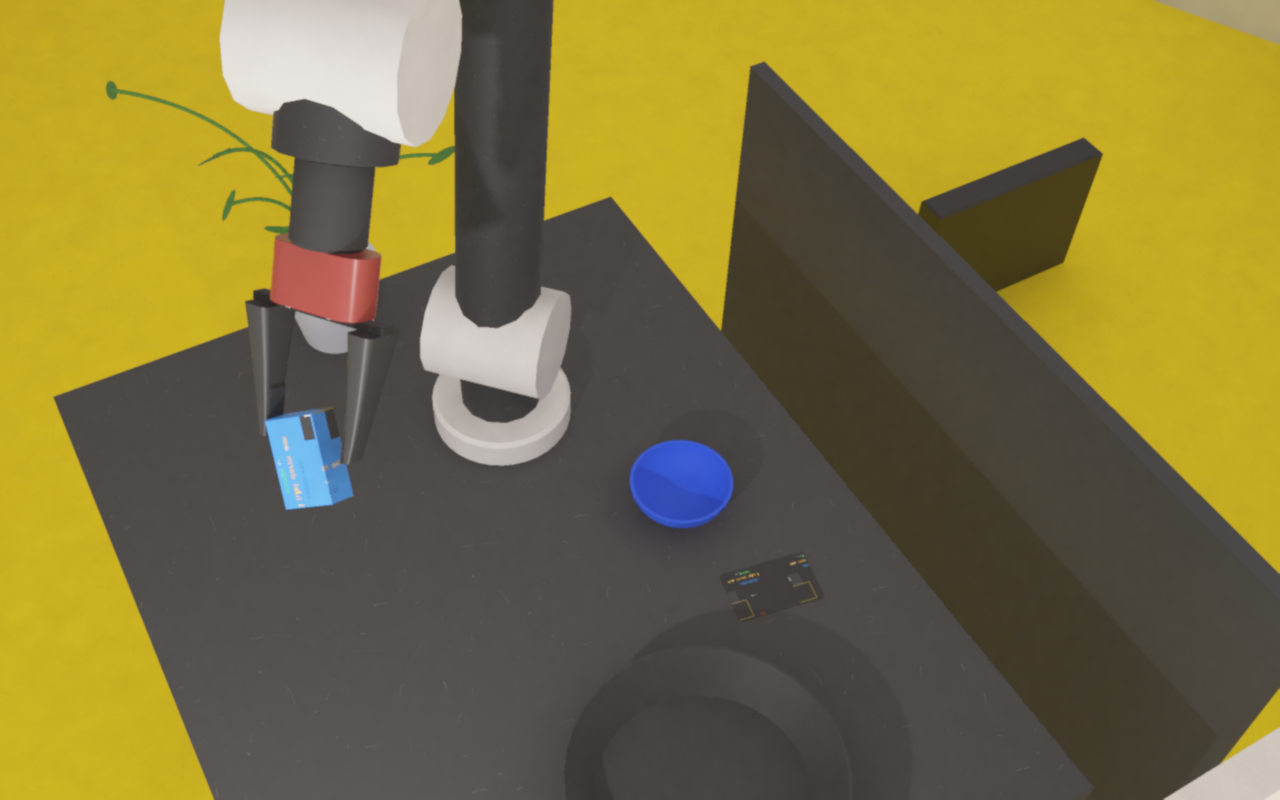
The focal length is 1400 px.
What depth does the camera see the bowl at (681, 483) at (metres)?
The camera sees the bowl at (681, 483) at a depth of 1.39 metres.
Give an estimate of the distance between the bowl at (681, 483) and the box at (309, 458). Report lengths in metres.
The distance of the bowl at (681, 483) from the box at (309, 458) is about 0.52 metres.
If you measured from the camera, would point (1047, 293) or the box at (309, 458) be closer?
Checking point (1047, 293) against the box at (309, 458), the one with less depth is the box at (309, 458).
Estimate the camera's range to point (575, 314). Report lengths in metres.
Looking through the camera, point (575, 314) is about 1.54 metres away.
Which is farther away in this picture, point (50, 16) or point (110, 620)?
Between point (110, 620) and point (50, 16), the one that lies farther from the camera is point (50, 16).
